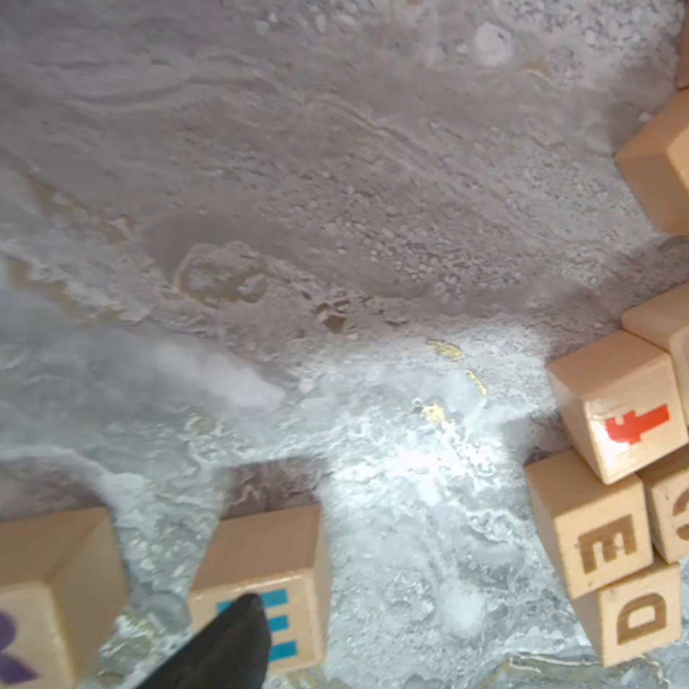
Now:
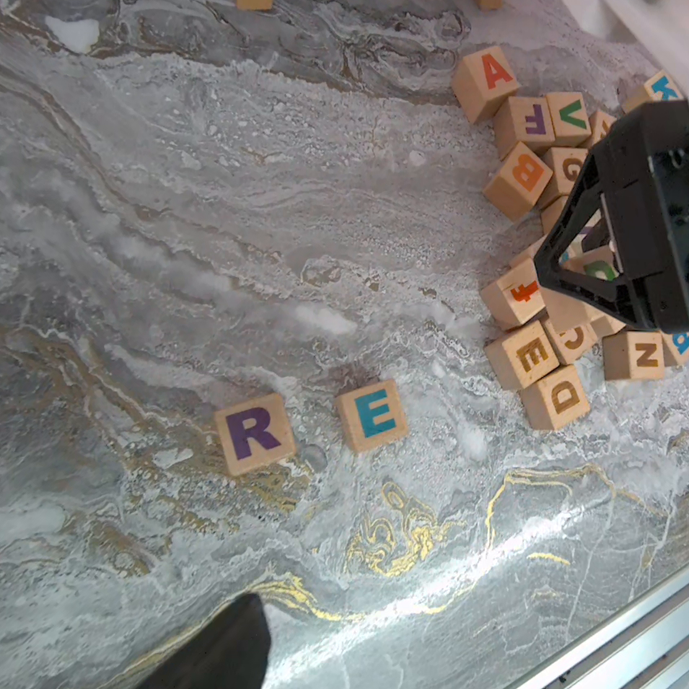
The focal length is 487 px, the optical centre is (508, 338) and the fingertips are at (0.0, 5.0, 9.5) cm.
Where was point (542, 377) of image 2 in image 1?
[612, 584]
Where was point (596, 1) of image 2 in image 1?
out of view
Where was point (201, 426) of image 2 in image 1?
out of view
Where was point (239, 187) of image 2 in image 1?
[37, 40]
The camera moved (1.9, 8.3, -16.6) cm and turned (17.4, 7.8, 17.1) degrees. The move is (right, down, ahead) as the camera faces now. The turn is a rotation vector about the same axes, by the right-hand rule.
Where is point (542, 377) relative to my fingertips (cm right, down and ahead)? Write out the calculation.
Same point in image 1: (612, 584)
Lens distortion: small
Without the rotation = (612, 584) rotated by (-17.4, -7.8, -17.1) degrees = (664, 751)
Disparity in y = 751 − 377 = 374 px
Pixels from centre = 751 − 338 = 413 px
Depth = (focal length × move down − pixels from centre × move ahead) / disparity = (487 × 8.3 − 413 × (-16.6)) / 374 = (4042.1 − (-6855.8)) / 374 = 10897.9 / 374 = 29.1 cm
Right of the camera = (x − centre x) × depth / focal length = (542 − 508) × 29.1 / 487 = 2.0 cm
Down from the camera = (y − centre y) × depth / focal length = (377 − 338) × 29.1 / 487 = 2.3 cm
From the fingertips = (right, down, depth) − fingertips = (2.0, 2.3, 29.1) − (0.0, 5.0, 9.5) = (2.0, -2.7, 19.6) cm
Would the fingertips close on that exact spot? no
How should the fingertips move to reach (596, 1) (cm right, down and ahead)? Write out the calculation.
Same point in image 1: out of view, so can't triangulate
Estimated depth ≈ 17.6 cm
Right of the camera ≈ 3.2 cm
Down from the camera ≈ -11.4 cm
From the fingertips = (right, down, depth) − fingertips = (3.2, -11.4, 17.6) − (0.0, 5.0, 9.5) = (3.2, -16.4, 8.1) cm
Would the fingertips close on that exact spot? no
